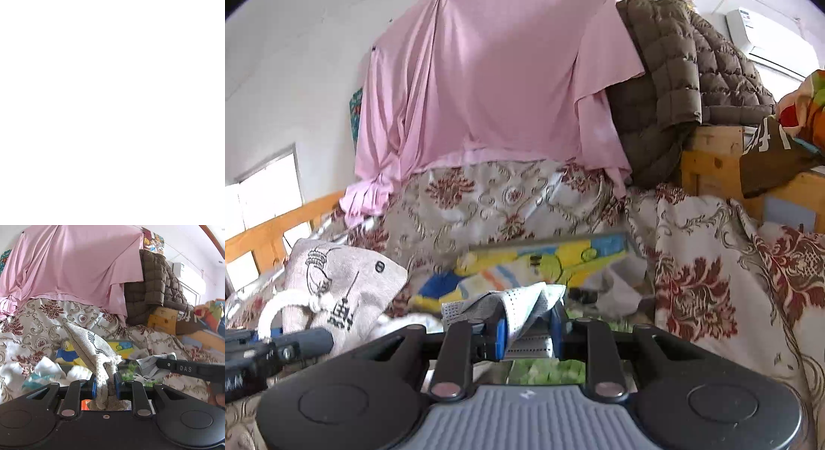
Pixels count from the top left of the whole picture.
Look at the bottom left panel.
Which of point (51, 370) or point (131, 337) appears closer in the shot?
point (51, 370)

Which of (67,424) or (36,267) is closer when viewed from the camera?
(67,424)

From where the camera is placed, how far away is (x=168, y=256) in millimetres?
1461

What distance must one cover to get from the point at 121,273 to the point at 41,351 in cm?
81.6

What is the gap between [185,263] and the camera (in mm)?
1619

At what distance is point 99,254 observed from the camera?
1.056 m

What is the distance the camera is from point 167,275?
943mm

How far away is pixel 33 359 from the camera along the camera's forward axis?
367mm

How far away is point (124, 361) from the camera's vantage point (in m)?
0.456

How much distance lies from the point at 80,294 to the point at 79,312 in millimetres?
369

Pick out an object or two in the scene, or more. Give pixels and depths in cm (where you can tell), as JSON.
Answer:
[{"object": "brown quilted jacket", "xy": [157, 282], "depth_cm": 81.2}, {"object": "pink sheet", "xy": [70, 263], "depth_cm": 96.7}, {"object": "wooden box", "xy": [163, 320], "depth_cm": 80.0}, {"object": "floral bedspread", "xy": [18, 336], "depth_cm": 47.7}, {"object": "beige burlap drawstring bag", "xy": [87, 343]}]

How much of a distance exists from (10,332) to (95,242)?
1125 millimetres

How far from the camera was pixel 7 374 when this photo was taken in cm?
23.7

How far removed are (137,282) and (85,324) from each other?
0.519 m

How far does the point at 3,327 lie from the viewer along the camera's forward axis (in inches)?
16.76

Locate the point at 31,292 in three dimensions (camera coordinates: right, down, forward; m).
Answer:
(-0.650, -0.383, 0.861)

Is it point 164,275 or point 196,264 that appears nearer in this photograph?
point 164,275

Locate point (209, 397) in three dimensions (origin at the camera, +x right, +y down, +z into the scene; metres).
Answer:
(0.326, 0.193, 0.306)
